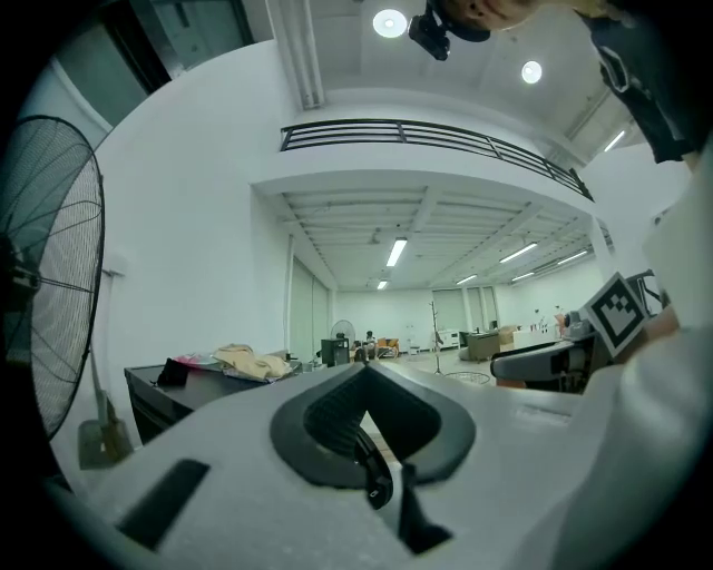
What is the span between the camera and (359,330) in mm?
5139

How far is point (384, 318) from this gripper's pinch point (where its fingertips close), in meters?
5.23

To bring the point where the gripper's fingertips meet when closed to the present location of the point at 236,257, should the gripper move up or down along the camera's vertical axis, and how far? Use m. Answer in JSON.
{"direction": "up", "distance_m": 0.264}

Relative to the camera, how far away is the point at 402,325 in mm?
5121

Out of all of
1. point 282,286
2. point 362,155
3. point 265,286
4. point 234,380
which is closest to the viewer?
point 234,380

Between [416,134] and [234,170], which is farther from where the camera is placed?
[416,134]

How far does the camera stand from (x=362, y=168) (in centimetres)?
135.8

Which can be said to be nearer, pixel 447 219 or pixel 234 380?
pixel 234 380

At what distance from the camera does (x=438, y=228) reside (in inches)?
103.87

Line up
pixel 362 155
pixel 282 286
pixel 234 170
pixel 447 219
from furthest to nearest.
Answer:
pixel 447 219
pixel 282 286
pixel 362 155
pixel 234 170

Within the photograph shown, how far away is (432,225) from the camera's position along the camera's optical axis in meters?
2.55

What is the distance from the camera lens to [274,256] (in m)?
1.83

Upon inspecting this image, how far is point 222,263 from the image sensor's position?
3.348 ft

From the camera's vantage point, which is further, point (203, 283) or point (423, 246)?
point (423, 246)

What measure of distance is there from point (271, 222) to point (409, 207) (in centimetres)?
179.2

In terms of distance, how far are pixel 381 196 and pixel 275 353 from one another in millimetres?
2255

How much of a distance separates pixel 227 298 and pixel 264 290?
0.54 metres

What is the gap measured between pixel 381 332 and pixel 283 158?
15.984 ft

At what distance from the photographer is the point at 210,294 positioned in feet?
2.96

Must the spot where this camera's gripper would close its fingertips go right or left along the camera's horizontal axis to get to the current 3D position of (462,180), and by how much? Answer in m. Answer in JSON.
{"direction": "right", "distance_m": 1.081}

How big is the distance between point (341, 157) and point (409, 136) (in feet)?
3.37

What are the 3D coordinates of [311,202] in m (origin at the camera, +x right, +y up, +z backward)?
(-0.615, 1.056, -2.002)

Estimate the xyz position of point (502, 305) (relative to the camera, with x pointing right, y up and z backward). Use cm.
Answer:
(492.8, -75.3, -471.0)

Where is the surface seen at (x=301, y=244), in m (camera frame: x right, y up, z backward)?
(-0.985, 0.674, -2.745)

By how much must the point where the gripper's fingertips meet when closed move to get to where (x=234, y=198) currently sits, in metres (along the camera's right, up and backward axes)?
(-1.016, 0.743, -0.983)

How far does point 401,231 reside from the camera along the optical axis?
2720 millimetres

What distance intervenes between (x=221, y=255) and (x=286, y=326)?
125.6 centimetres
